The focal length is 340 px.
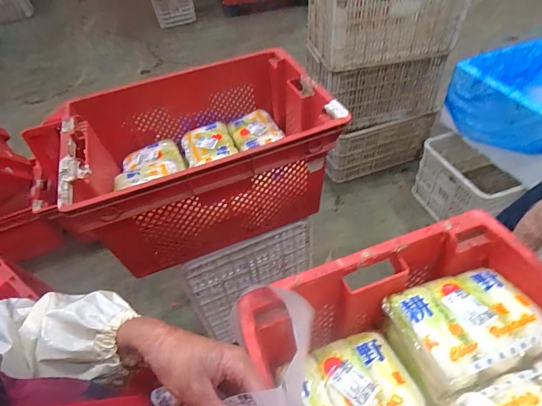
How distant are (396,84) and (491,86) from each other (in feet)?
1.370

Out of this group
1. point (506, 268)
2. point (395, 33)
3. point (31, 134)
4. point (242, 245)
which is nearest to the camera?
point (506, 268)

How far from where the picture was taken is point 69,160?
2.394ft

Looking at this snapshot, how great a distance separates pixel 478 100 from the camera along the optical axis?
1331 millimetres

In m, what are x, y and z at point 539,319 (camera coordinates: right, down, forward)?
(0.357, 0.155, 0.449)

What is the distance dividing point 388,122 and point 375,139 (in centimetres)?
12.8

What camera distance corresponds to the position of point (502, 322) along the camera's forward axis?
447 millimetres

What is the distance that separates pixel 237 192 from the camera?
77.9cm

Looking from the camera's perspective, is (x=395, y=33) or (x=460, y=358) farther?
(x=395, y=33)

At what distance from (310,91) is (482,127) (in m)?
0.900

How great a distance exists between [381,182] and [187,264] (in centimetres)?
128.7

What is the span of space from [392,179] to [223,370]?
1.721 metres

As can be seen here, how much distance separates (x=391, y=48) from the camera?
1.402 m

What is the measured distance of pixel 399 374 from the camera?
482mm

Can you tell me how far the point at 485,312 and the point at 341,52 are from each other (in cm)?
128.4

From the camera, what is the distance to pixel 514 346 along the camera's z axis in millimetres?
429

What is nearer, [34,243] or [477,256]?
[477,256]

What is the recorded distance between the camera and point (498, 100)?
1.255 m

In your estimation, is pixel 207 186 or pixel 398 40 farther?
pixel 398 40

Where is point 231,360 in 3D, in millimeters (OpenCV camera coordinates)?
(-35, 137, 295)

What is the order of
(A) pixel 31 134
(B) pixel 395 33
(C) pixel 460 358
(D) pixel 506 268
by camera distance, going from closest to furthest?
(C) pixel 460 358, (D) pixel 506 268, (B) pixel 395 33, (A) pixel 31 134

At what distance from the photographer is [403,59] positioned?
1434 mm

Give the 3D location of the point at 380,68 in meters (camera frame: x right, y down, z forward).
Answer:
(0.481, -0.592, 1.480)
